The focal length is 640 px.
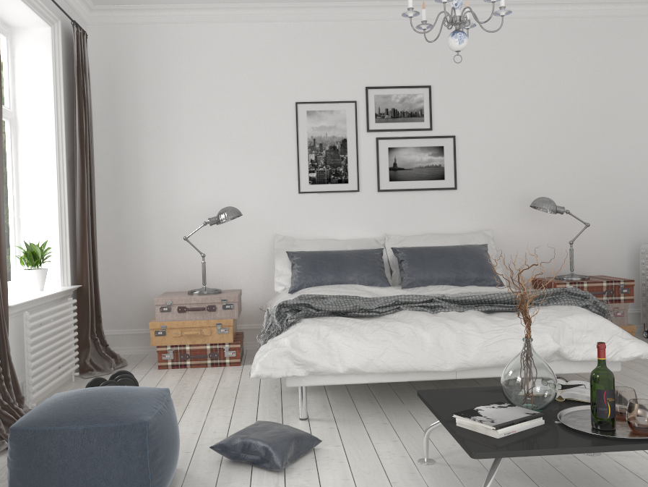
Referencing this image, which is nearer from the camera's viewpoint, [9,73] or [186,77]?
[9,73]

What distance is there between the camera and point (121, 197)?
18.3ft

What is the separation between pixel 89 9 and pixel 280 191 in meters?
2.26

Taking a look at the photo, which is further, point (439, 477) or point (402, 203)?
point (402, 203)

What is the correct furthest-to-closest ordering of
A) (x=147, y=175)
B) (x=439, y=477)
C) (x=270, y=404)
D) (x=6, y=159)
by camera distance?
(x=147, y=175)
(x=6, y=159)
(x=270, y=404)
(x=439, y=477)

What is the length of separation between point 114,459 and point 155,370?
2.66 m

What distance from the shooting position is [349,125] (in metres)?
5.72

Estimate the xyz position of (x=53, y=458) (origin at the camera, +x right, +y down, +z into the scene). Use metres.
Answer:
(-0.97, 0.77, 2.29)

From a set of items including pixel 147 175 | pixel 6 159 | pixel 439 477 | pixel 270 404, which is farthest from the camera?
pixel 147 175

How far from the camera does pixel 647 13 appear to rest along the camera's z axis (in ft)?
19.3

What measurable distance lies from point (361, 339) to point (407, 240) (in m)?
2.22

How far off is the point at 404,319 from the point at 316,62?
292cm

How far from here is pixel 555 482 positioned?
2.62 metres

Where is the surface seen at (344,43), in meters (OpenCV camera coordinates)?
(0.19, -1.79, 5.71)

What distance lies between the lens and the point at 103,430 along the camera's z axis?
2334 millimetres

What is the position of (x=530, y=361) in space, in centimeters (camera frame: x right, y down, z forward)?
(79, 45, 248)

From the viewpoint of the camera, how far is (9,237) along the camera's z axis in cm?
462

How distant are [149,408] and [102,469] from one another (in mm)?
289

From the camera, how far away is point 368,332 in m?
3.50

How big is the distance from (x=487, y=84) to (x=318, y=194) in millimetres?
1830

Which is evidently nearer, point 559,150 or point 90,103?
point 90,103

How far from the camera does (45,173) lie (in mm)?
4728

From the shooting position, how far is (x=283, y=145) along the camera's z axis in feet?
18.7
